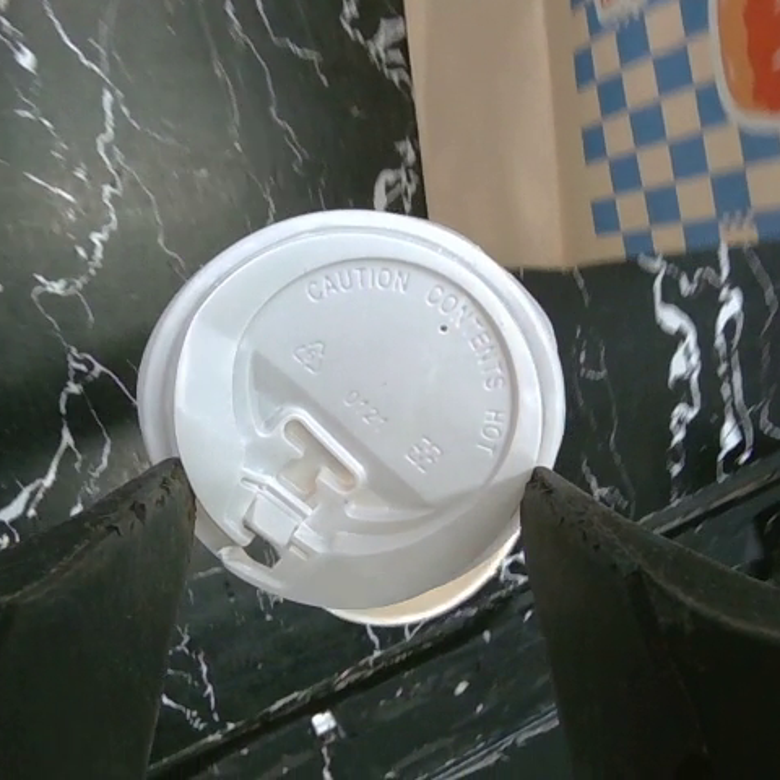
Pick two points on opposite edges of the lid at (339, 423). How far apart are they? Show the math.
Actual span ≈ 8.2 cm
Endpoints: (261, 586), (435, 226)
Span in pixels = sqrt((435 - 261)^2 + (586 - 226)^2) = 400 px
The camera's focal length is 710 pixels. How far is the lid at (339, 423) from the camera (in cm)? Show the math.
Distance from the camera = focal length * actual span / span in pixels = 710 * 8.2 / 400 = 14.6 cm
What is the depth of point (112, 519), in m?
0.107
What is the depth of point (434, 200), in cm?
31.3
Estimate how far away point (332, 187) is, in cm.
30.1
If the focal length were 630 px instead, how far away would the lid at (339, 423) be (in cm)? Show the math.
Distance from the camera = focal length * actual span / span in pixels = 630 * 8.2 / 400 = 12.9 cm
